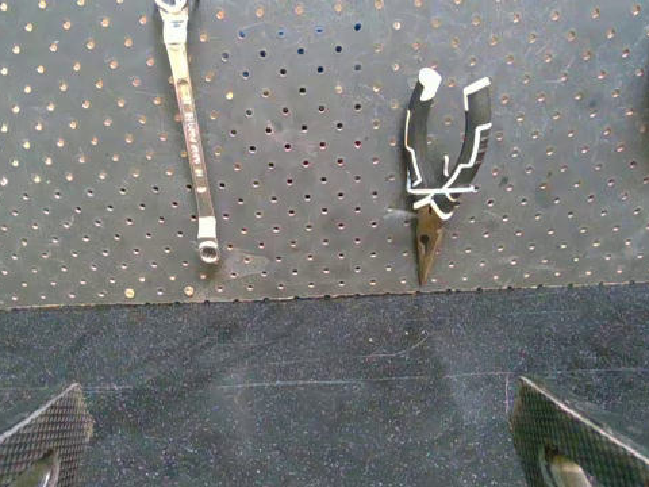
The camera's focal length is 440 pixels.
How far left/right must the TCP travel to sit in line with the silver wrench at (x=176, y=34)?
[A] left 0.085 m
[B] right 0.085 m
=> A
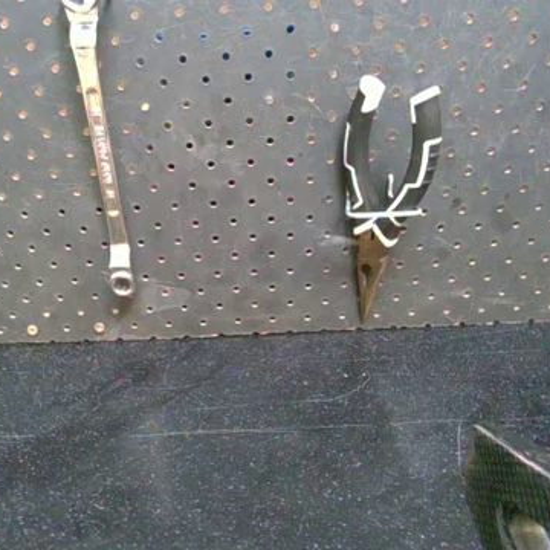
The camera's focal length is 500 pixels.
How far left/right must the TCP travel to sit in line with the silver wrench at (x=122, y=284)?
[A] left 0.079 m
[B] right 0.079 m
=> A
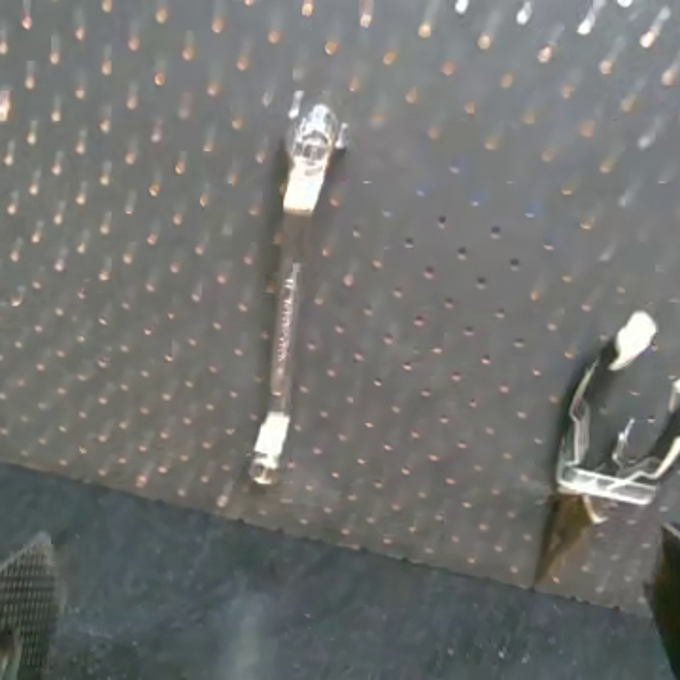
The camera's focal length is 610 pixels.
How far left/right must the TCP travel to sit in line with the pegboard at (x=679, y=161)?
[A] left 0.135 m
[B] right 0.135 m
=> B
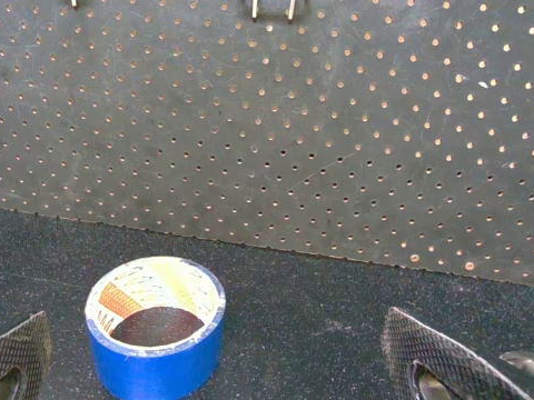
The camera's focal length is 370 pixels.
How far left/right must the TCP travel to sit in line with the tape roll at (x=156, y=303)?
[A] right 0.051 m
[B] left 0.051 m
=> B
